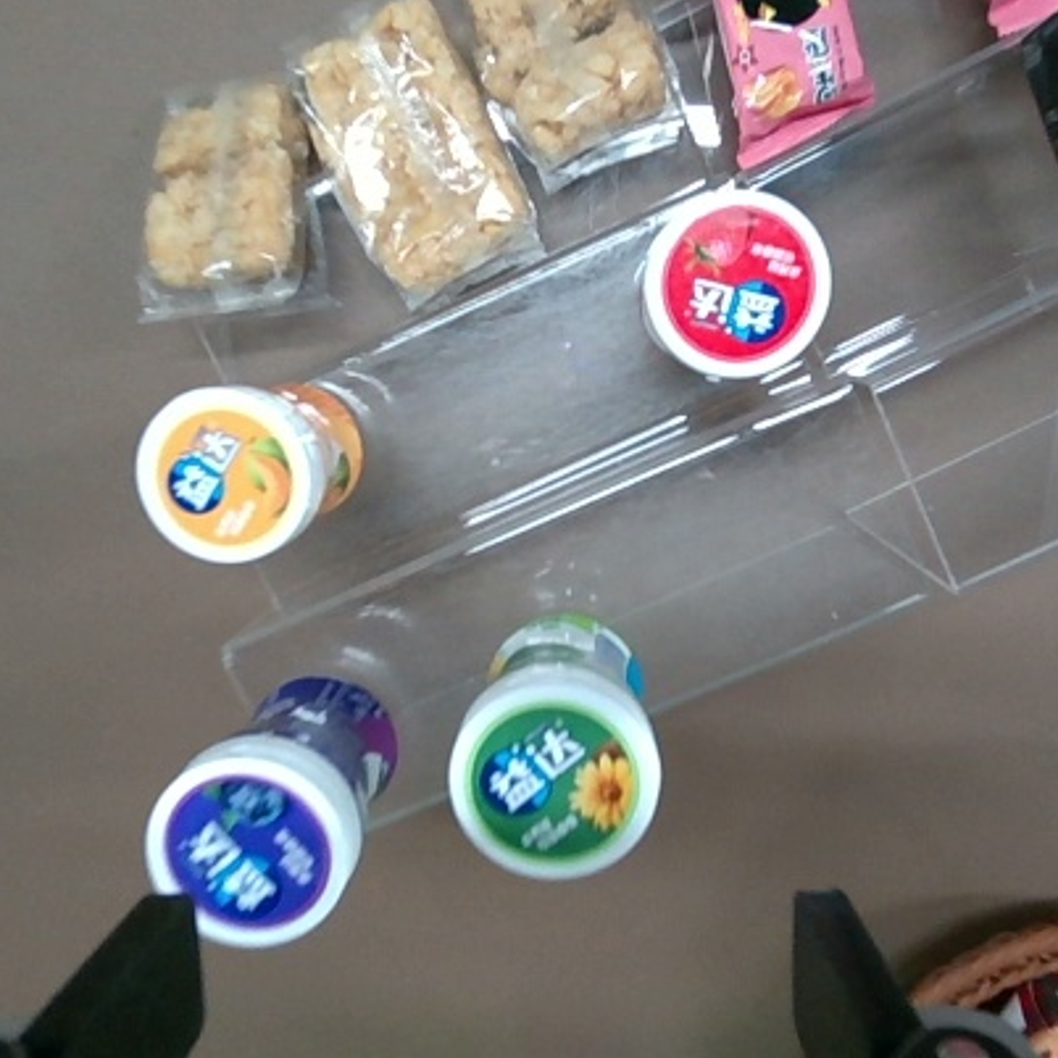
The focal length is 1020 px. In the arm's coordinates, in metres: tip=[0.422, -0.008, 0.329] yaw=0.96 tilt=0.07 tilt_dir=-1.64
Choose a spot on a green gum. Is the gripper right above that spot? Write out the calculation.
Green gum: pixel (554, 769)
Going straight down, the gripper lands at: (558, 692)
Error right in the image ≈ -0.001 m
Error up in the image ≈ -0.021 m
Image right, in the arm's axes = (cos(yaw), sin(yaw)) = (cos(0.96), sin(0.96)) = (0.574, 0.819)
Image up, in the arm's axes = (-sin(yaw), cos(yaw)) = (-0.819, 0.574)
Move = error right × image right + error up × image up = -0.001 × (0.574, 0.819) + (-0.021) × (-0.819, 0.574) = (0.017, -0.013) m
Goal = tip + move = (0.422, -0.008) + (0.017, -0.013) = (0.439, -0.021) m
Length of the move = √(0.017² + (-0.013)²) = 0.021 m
Lined up (within 0.02 m)? 0.021 ≥ 0.02, so no
